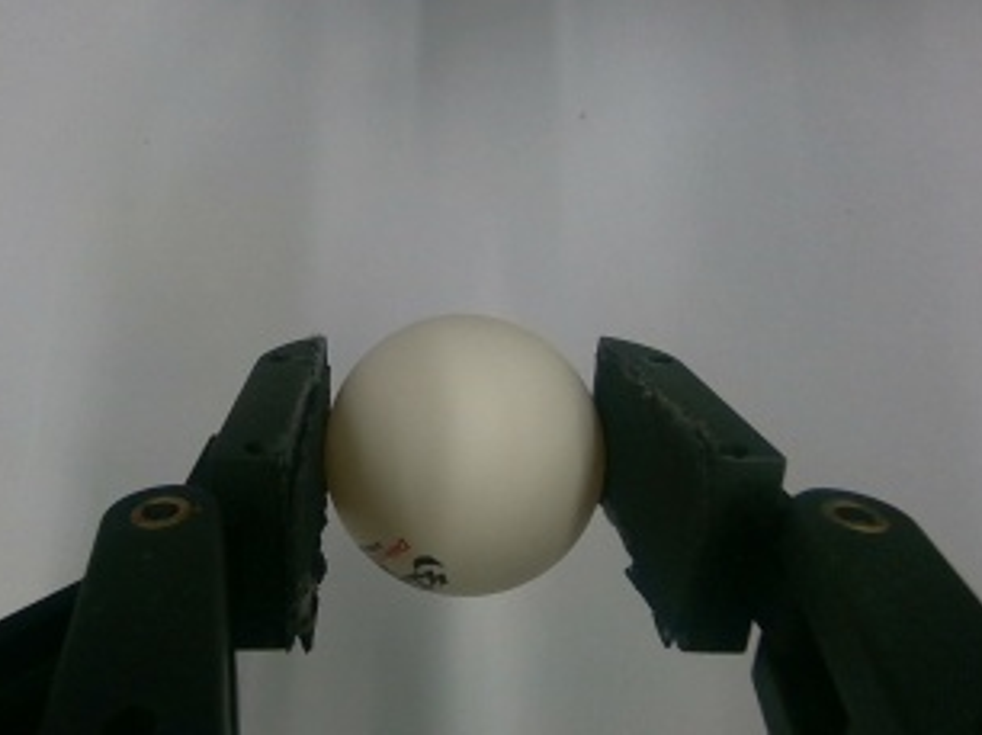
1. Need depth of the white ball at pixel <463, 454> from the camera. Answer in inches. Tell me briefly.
Looking through the camera, the white ball at pixel <463, 454> is about 3.1 in away.
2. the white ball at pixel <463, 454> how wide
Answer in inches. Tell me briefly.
For the white ball at pixel <463, 454>, the width is 1.3 in.
